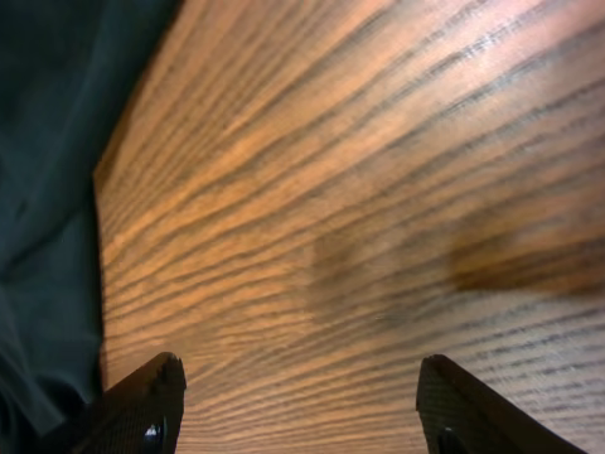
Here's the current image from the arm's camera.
To face the dark fabric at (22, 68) head-on, the hand should translate 0.112 m to the left and 0.061 m up.
The fingertips would draw even with the dark fabric after a forward move of 0.101 m.
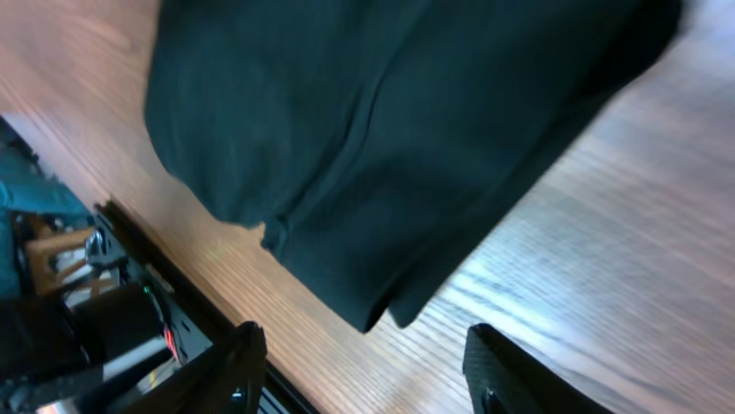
To face the dark fabric at (361, 122) head-on, the hand should translate 0.002 m to the left and 0.028 m up.
The fingertips would draw even with the dark fabric at (361, 122) after a forward move of 0.130 m.
